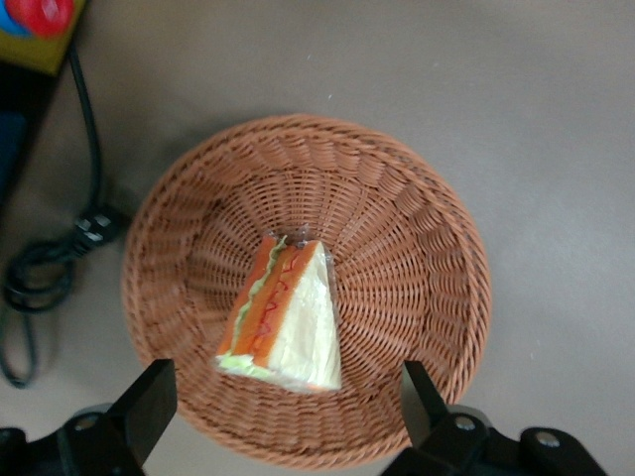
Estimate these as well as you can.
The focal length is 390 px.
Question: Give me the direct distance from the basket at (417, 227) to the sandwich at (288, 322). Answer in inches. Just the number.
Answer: 5.4

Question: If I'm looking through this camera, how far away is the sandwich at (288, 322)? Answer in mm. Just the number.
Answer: 251

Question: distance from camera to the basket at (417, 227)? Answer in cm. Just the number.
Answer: 31.8

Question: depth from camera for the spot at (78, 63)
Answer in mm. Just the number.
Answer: 335

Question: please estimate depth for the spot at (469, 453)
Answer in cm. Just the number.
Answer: 9.2

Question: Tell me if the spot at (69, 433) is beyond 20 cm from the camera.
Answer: No

